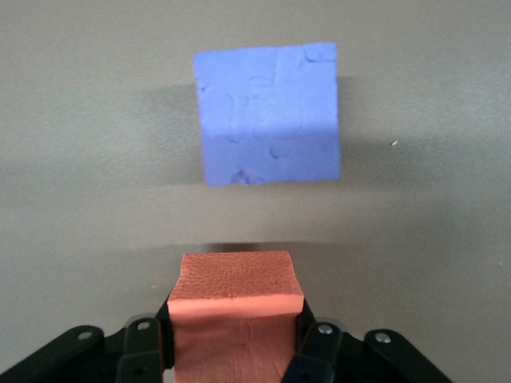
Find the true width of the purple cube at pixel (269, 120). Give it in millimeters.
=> 59 millimeters
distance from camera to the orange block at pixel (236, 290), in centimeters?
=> 12.8 centimeters
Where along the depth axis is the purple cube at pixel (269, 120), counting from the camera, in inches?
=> 5.1 inches
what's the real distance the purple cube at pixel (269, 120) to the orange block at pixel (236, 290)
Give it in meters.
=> 0.073 meters
